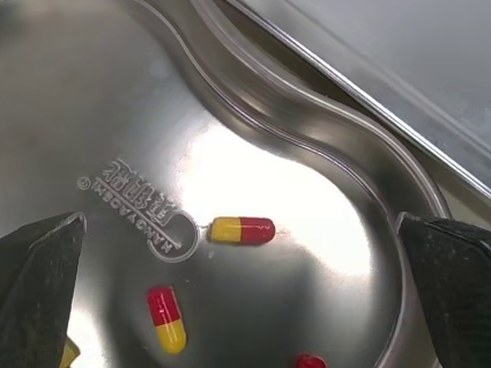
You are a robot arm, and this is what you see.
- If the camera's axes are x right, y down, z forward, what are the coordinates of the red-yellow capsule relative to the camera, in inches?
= -0.5, 1.3, 5.1
